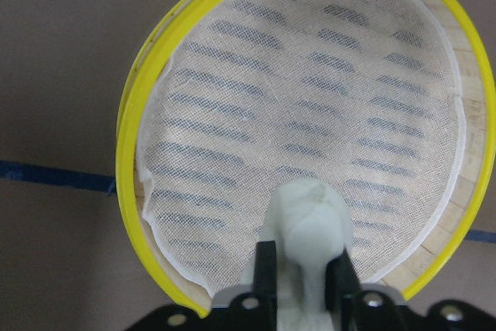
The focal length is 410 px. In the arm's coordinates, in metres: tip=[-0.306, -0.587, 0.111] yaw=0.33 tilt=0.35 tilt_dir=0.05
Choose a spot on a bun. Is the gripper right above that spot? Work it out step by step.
Bun: pixel (306, 218)
Going straight down, the gripper lands at: (300, 269)
Offset right in the image ≈ 0.003 m
Offset up in the image ≈ 0.019 m
Image right, in the arm's axes = (cos(yaw), sin(yaw)) = (cos(0.33), sin(0.33)) = (0.946, 0.324)
Image up, in the arm's axes = (-sin(yaw), cos(yaw)) = (-0.324, 0.946)
Move = offset right × image right + offset up × image up = 0.003 × (0.946, 0.324) + 0.019 × (-0.324, 0.946) = (-0.003, 0.019) m
Goal = tip + move = (-0.306, -0.587) + (-0.003, 0.019) = (-0.309, -0.568) m
Length of the move = √((-0.003)² + 0.019²) = 0.019 m
Lined up (within 0.02 m)? 0.019 < 0.02, so yes
